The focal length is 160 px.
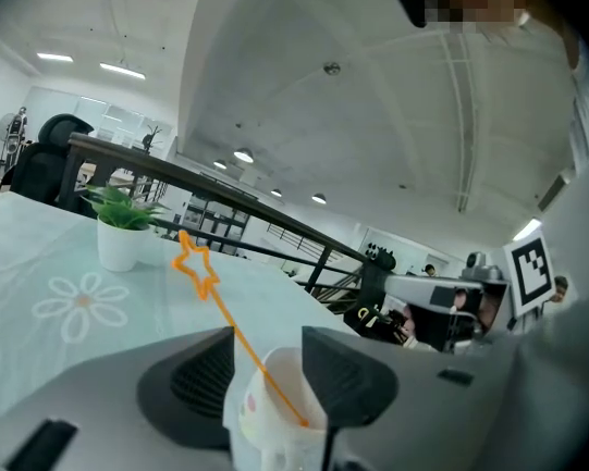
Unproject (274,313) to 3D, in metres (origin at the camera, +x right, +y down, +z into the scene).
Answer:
(-0.045, 0.192, 0.372)

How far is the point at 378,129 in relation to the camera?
9.227 ft

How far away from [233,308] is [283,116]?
425.4 cm

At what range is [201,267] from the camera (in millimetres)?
421

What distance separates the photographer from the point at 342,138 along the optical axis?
3.504 meters

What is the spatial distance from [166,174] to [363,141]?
3.923m

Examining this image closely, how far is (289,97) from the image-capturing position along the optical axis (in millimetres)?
2759

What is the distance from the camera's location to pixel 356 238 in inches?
249.55

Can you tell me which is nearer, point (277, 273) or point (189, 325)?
point (189, 325)

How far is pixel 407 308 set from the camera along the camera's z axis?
0.176 metres

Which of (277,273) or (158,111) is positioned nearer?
(277,273)

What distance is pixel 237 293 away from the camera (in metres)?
0.386

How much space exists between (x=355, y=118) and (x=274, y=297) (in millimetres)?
3572

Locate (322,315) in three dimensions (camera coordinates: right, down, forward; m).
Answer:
(0.093, 0.249, 0.478)

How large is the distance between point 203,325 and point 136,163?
2.007 ft

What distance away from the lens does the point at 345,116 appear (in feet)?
9.312

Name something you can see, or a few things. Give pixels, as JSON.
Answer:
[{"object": "stick", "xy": [250, 347]}, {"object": "cup", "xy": [274, 448]}]

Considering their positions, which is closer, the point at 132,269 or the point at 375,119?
the point at 132,269
